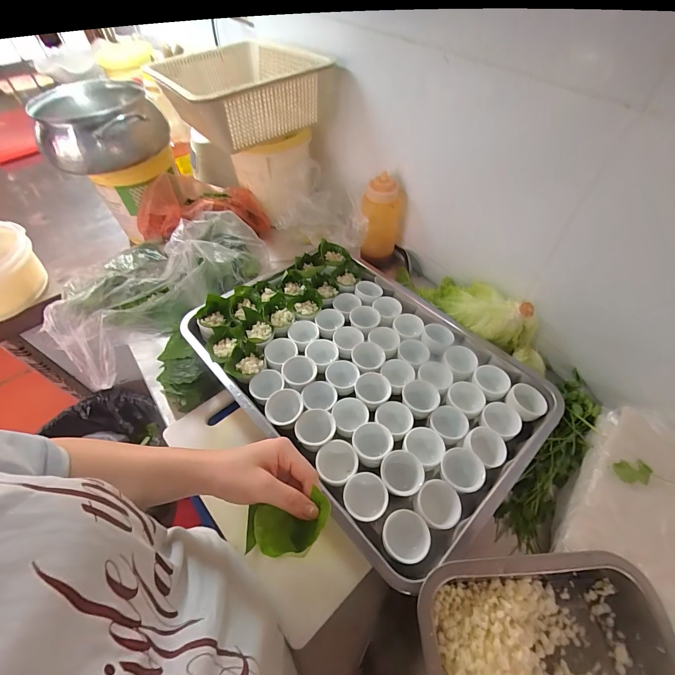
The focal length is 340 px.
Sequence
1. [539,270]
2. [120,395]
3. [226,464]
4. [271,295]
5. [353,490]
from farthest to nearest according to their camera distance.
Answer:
[120,395] > [271,295] > [539,270] > [353,490] > [226,464]

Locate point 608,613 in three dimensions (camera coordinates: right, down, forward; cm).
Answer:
(25.0, 25.4, 31.4)

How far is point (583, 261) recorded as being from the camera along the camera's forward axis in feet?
1.538

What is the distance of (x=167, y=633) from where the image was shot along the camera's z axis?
0.727 ft

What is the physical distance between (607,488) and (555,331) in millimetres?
239

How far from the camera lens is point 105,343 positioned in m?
0.538

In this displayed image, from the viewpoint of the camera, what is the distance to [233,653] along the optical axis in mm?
239

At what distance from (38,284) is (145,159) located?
0.354 metres

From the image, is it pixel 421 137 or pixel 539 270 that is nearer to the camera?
pixel 539 270

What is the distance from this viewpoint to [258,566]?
0.378m

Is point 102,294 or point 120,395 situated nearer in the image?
point 102,294

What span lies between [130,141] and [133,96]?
0.357 feet

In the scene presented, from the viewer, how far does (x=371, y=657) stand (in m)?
0.344

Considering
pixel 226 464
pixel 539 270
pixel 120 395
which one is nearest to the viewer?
pixel 226 464

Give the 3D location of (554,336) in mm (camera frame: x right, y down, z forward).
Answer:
(347, -2, 544)

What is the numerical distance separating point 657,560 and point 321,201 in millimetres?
727

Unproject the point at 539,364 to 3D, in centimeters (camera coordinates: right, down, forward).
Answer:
(31.0, 4.2, 52.3)

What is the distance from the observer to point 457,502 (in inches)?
15.44

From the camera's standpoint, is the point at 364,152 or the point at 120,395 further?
the point at 120,395

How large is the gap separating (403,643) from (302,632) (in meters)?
0.104

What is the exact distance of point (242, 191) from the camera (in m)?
0.727

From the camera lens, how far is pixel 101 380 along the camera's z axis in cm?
52.7

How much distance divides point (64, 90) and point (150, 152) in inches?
7.40
